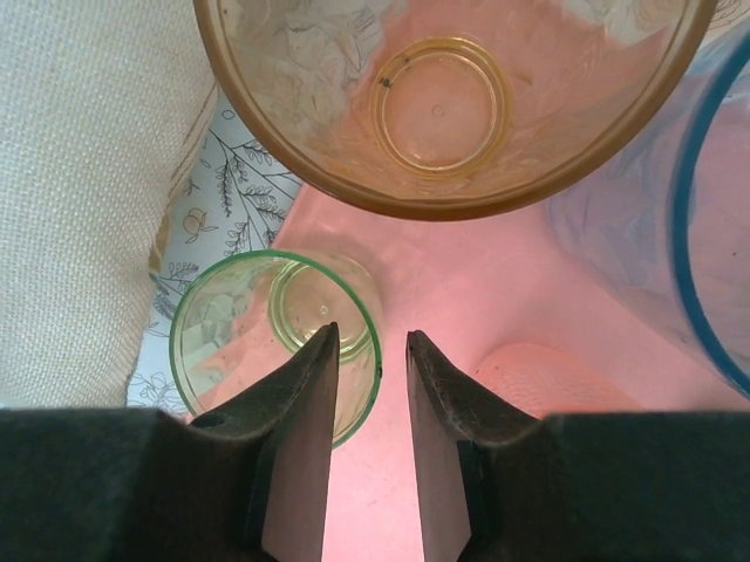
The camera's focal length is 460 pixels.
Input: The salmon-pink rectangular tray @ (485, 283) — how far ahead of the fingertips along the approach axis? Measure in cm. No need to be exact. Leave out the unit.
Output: 6
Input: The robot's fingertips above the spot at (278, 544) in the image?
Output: yes
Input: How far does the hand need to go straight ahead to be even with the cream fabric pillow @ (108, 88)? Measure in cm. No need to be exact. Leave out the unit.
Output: 4
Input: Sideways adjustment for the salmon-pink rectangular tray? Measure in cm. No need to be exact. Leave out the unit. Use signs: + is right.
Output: 5
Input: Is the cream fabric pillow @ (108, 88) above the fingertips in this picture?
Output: yes
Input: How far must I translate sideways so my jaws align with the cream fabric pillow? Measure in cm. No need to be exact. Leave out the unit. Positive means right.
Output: -7
